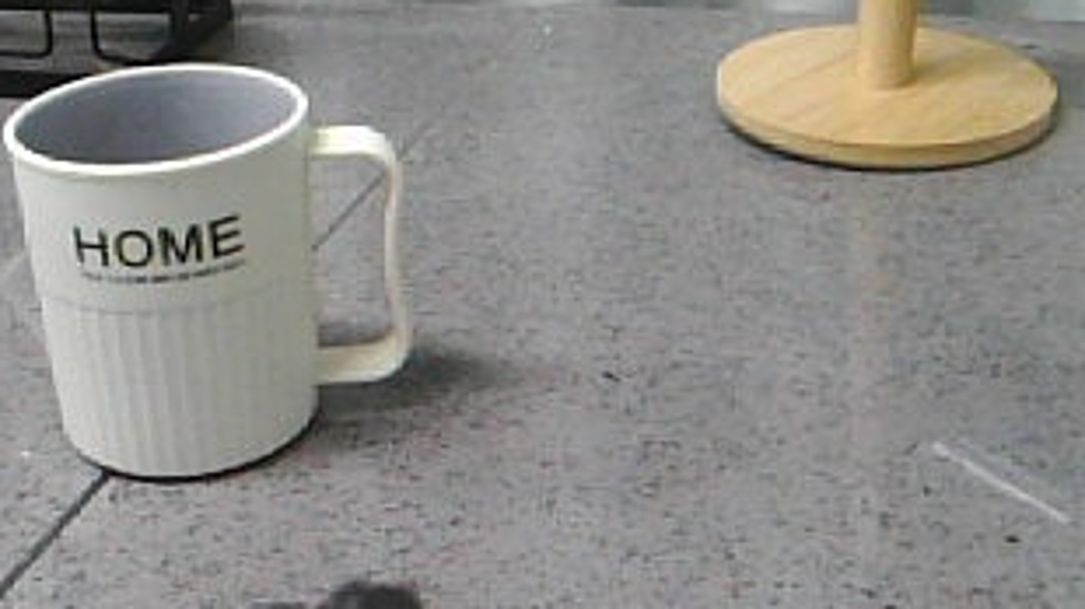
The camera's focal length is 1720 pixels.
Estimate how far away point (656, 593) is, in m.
0.42
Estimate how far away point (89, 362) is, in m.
0.47
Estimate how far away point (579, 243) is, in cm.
60.0
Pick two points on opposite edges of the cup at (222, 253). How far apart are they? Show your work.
Physical span ≈ 11.6 cm
Edges: (184, 64), (263, 455)
Span in the image = √((263 − 184)² + (455 − 64)²) = 399 px
